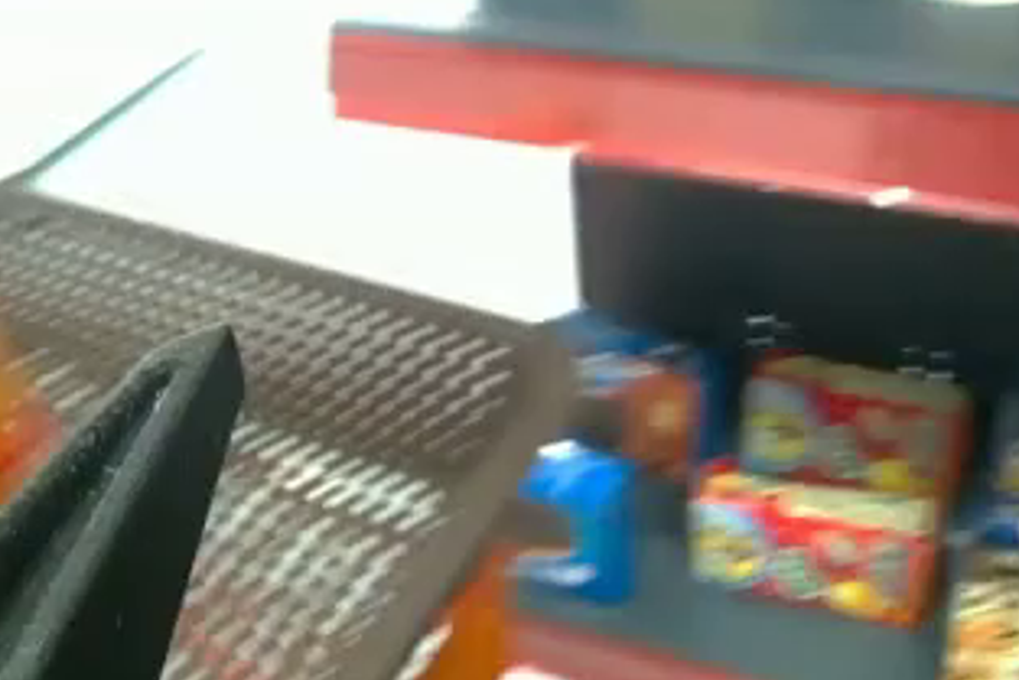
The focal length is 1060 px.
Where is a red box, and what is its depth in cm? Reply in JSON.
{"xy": [805, 544], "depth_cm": 69.1}
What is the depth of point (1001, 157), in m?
0.417
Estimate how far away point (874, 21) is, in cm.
45.3
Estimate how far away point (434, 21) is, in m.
0.470
